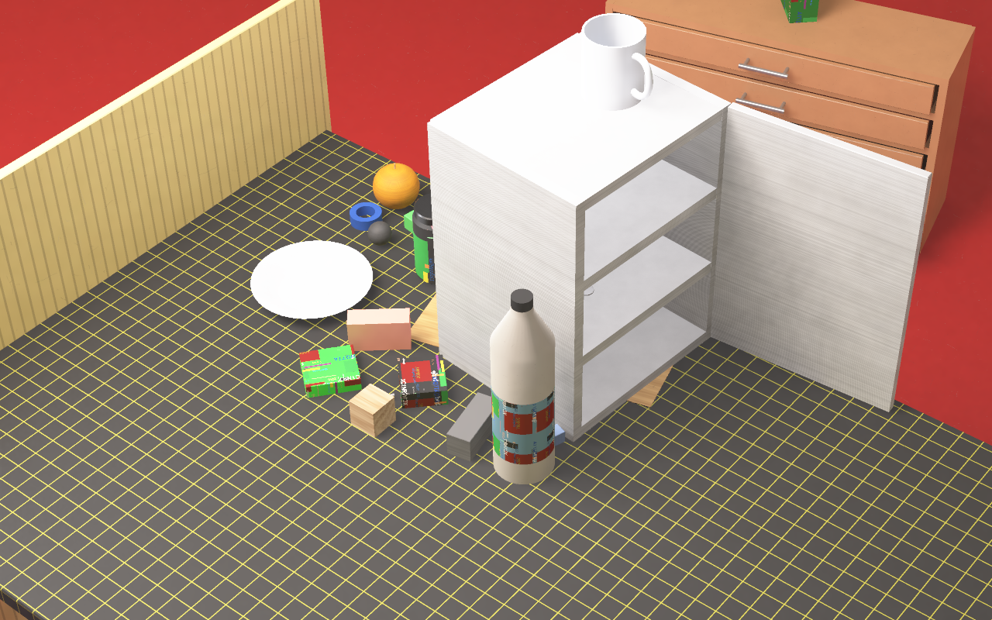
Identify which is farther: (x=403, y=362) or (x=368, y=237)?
(x=368, y=237)

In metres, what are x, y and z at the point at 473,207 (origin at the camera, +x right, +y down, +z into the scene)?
(-0.032, -0.142, 2.540)

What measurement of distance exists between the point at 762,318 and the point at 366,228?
0.697 m

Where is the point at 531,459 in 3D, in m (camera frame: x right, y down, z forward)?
(0.049, 0.208, 2.557)

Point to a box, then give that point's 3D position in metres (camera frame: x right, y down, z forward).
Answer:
(422, 381), at (-0.108, 0.106, 2.711)

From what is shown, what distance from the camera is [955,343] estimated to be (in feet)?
12.542

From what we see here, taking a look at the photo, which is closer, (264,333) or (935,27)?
(264,333)

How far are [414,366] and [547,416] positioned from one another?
0.964 ft

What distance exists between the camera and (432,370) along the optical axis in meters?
2.729

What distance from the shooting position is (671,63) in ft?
13.160

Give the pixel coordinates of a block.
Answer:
[471,428]

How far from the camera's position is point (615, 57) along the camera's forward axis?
247.8 centimetres

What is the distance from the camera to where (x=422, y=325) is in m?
2.850

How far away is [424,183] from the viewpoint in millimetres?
3131

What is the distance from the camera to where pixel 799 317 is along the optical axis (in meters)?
2.681

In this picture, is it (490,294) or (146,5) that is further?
(146,5)

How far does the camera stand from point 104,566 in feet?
8.161

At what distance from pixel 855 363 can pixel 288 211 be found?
992 mm

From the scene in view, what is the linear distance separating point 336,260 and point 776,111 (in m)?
1.335
